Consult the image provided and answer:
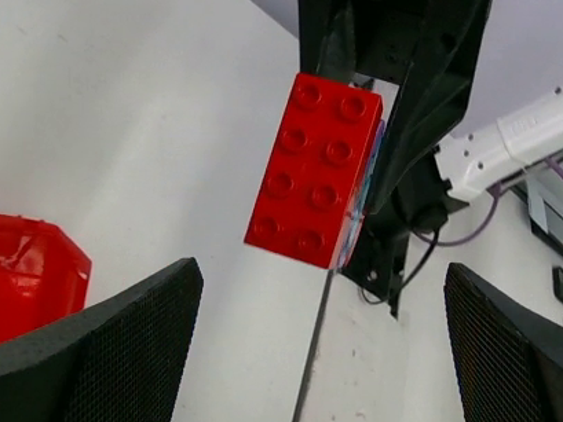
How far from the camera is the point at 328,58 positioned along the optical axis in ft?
0.792

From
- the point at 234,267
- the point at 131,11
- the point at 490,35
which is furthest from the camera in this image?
the point at 490,35

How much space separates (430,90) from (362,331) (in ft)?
1.478

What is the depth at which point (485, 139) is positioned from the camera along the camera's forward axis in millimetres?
552

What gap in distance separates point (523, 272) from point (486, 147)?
1.486 ft

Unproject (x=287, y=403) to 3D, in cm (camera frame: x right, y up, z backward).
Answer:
(0.7, -18.9, -53.1)

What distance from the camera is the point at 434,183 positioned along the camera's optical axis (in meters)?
0.593

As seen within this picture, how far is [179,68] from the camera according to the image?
0.640 m

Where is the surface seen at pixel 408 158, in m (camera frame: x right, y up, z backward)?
(0.059, 0.024, -0.246)

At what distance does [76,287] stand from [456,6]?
0.345m

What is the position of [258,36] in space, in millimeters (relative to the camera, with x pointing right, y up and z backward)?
(-31, 243, -753)

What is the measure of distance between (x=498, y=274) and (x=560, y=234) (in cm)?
26.8

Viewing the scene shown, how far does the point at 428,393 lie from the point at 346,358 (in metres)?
0.142

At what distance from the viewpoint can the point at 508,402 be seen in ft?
0.303

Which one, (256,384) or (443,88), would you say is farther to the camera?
(256,384)

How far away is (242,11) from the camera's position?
0.755 m

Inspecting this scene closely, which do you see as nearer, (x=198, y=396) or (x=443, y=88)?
(x=443, y=88)

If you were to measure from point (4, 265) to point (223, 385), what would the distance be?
0.685ft

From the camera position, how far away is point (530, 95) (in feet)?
2.708

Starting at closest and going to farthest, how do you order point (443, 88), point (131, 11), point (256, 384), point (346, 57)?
1. point (443, 88)
2. point (346, 57)
3. point (256, 384)
4. point (131, 11)

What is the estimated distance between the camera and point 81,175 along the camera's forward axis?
51.3 cm

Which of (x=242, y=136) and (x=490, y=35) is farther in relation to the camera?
(x=490, y=35)

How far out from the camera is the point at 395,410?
0.610 m
